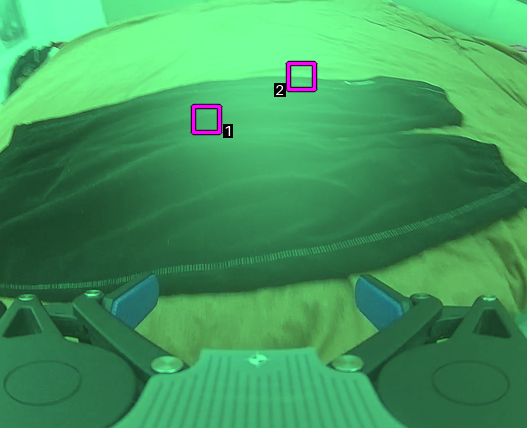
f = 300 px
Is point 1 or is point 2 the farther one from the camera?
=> point 2
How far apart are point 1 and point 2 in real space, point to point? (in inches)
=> 8.7
